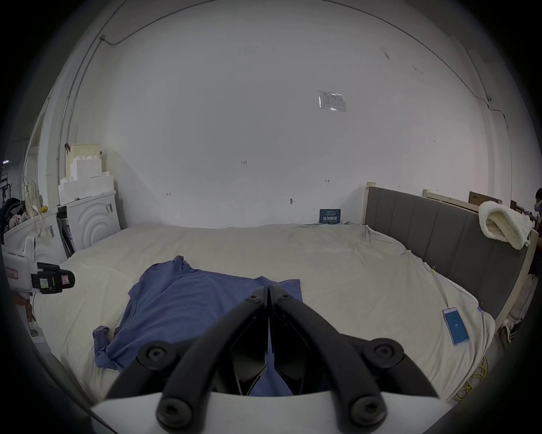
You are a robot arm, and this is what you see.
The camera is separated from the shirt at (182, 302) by 16.0 inches.
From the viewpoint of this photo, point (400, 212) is 27.5 inches away.
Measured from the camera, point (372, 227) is 38.6 inches away.
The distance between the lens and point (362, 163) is 43.1 inches.
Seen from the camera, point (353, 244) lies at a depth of 30.8 inches.
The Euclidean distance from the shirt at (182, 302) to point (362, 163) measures 54.8 inches.
